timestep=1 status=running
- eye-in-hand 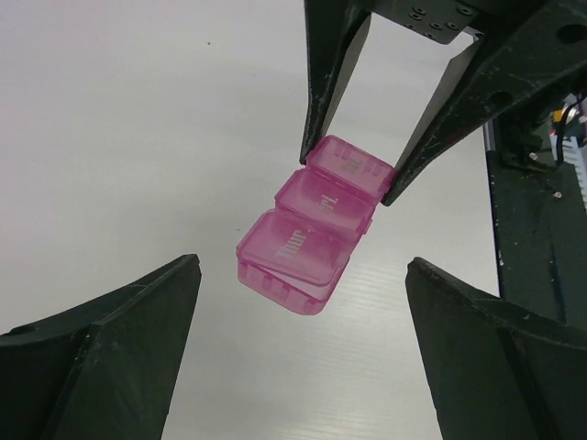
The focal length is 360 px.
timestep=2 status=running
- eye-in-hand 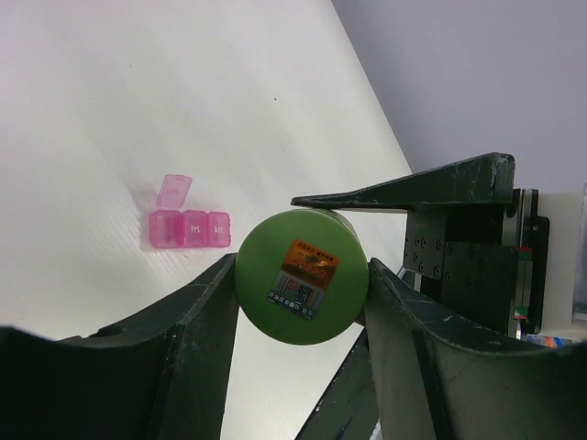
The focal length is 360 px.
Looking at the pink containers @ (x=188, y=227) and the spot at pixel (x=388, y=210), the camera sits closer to the spot at pixel (x=388, y=210).
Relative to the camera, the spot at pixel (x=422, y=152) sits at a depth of 771 millimeters.
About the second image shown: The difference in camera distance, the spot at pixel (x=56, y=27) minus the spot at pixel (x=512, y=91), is -275 millimeters.
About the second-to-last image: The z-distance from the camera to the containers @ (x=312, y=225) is 145 millimeters.
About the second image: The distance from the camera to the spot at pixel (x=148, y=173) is 376 millimeters.
